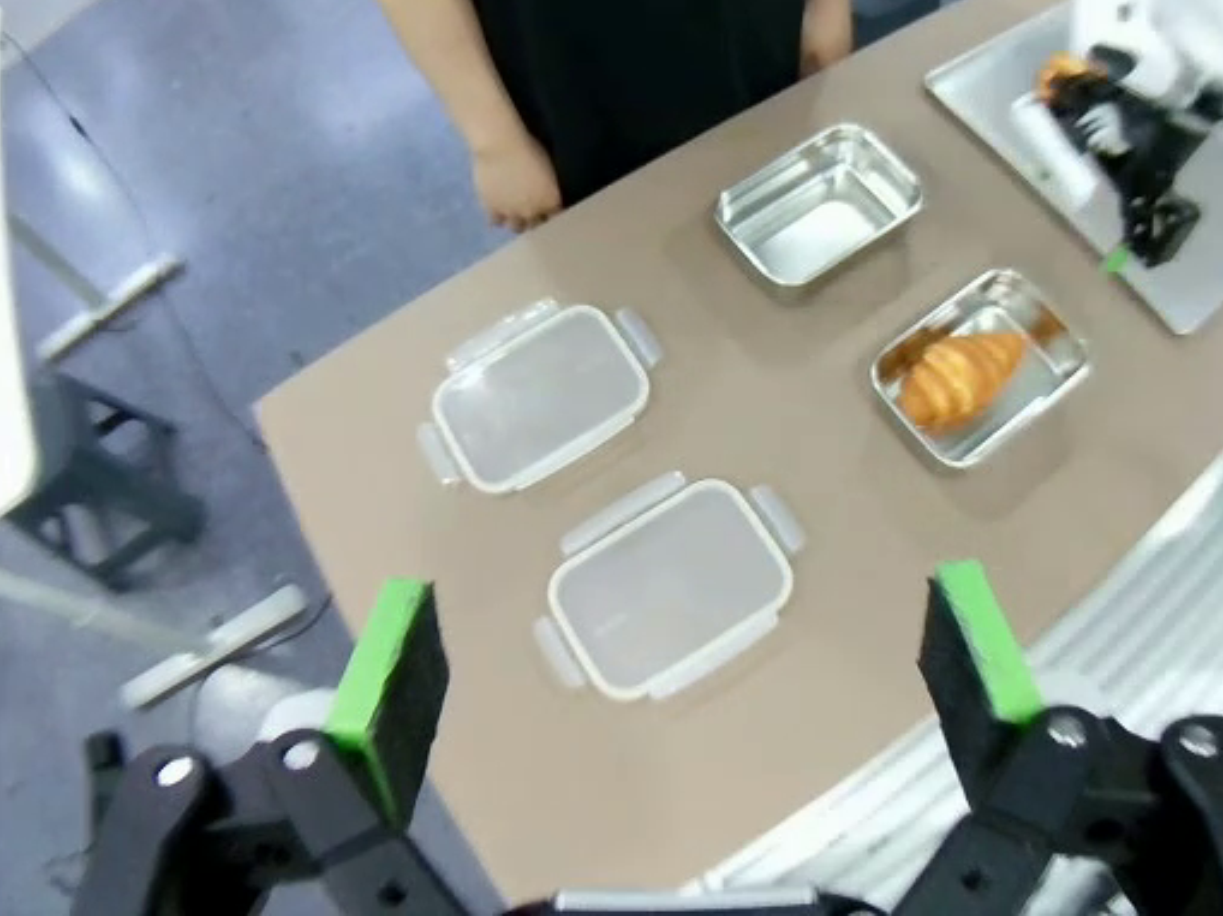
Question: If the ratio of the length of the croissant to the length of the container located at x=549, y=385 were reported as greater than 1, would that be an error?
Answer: yes

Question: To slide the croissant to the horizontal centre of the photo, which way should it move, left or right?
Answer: left

